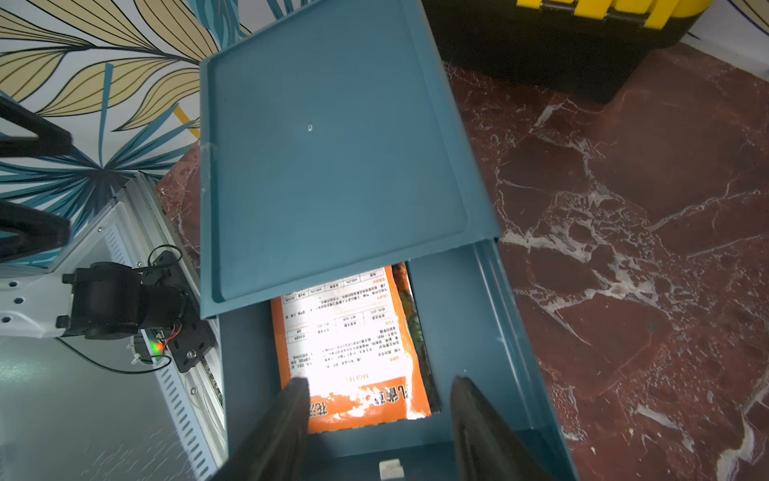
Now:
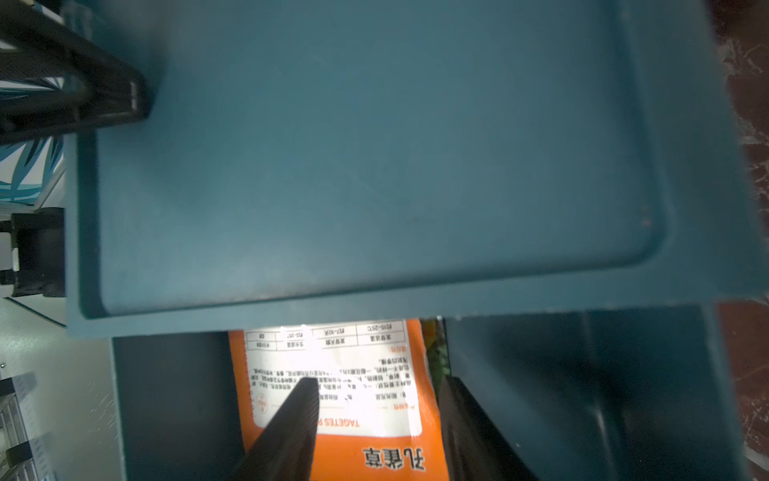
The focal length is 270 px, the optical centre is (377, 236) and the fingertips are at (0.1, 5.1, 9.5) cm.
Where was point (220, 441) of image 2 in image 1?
[268, 393]
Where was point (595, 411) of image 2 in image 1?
[502, 340]
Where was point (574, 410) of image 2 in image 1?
[491, 341]
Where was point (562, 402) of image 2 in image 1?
[481, 335]
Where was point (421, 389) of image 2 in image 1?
[405, 342]
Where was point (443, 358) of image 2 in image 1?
[417, 324]
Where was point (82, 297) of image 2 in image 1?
[213, 293]
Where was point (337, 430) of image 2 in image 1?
[354, 383]
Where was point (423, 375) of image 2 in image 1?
[405, 334]
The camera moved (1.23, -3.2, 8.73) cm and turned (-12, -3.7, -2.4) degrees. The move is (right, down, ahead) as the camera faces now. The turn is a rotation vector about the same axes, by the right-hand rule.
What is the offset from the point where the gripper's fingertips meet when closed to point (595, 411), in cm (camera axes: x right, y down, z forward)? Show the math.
In image 1: (502, 340)
Lens distortion: small
With the camera's turn undone = (502, 340) rotated by (12, 3.7, 2.4) degrees = (513, 286)
Disparity in y = 286 - 411 = -125 px
Pixels from centre = 286 - 236 = 50 px
Depth = (focal length · move down - pixels from centre · move ahead) / disparity = (270 · (-3.2) - 50 · 8.73) / (-125) = (-864 - 436.5) / (-125) = -1300.5 / (-125) = 10.4 cm
Right of the camera ≈ 8.4 cm
Down from the camera ≈ 6.3 cm
Offset = (right, down, depth) - fingertips = (8.4, 6.3, 10.4) - (0.1, 5.1, 9.5) = (8.3, 1.2, 0.9) cm
Would the fingertips close on that exact spot? no
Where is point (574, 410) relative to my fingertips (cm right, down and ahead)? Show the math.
In image 1: (491, 341)
Lens distortion: small
With the camera's turn undone = (491, 341) rotated by (12, 3.7, 2.4) degrees = (501, 287)
Disparity in y = 287 - 410 = -123 px
Pixels from centre = 287 - 236 = 51 px
Depth = (focal length · move down - pixels from centre · move ahead) / disparity = (270 · (-3.2) - 51 · 8.73) / (-123) = (-864 - 445.23) / (-123) = -1309.23 / (-123) = 10.6 cm
Right of the camera ≈ 7.7 cm
Down from the camera ≈ 6.3 cm
Offset = (right, down, depth) - fingertips = (7.7, 6.3, 10.6) - (0.1, 5.1, 9.5) = (7.6, 1.2, 1.1) cm
Would the fingertips close on that exact spot? no
